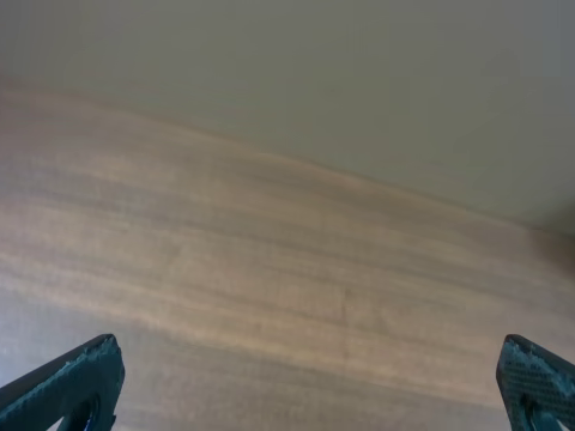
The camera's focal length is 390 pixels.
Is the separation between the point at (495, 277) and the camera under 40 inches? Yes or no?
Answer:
yes
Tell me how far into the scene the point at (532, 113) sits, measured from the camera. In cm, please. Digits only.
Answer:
54
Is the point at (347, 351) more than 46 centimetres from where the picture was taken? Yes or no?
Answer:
no
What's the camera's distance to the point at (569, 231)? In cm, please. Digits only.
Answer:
64
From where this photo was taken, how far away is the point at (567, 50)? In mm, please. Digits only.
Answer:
487
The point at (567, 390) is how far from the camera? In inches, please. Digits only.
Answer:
3
